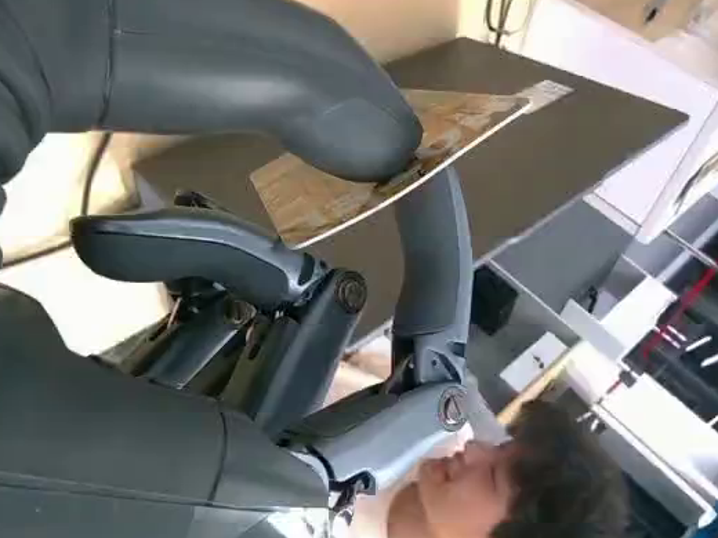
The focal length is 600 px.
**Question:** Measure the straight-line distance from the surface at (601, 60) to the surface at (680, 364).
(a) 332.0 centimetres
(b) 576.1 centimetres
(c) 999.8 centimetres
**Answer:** (b) 576.1 centimetres

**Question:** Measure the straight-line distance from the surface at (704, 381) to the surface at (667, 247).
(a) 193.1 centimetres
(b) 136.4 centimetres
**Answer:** (b) 136.4 centimetres

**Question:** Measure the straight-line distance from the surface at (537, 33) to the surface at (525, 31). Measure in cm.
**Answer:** 1.7 centimetres

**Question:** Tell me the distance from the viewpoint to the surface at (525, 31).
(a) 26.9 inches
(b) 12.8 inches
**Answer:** (a) 26.9 inches

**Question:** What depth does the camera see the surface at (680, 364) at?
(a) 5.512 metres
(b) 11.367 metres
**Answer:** (a) 5.512 metres

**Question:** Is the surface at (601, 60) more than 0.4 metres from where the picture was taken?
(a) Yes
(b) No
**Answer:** (a) Yes

